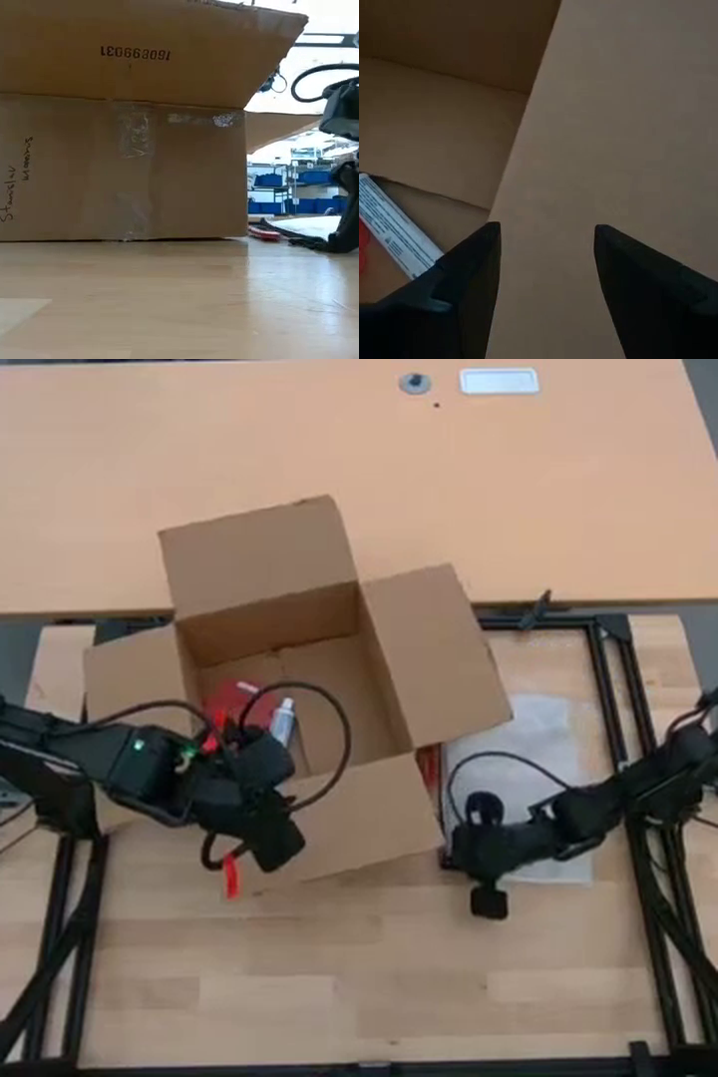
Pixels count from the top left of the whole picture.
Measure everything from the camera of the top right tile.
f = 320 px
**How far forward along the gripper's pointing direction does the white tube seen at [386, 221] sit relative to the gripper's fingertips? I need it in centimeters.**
approx. 18.9 centimeters

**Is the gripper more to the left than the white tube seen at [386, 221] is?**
no

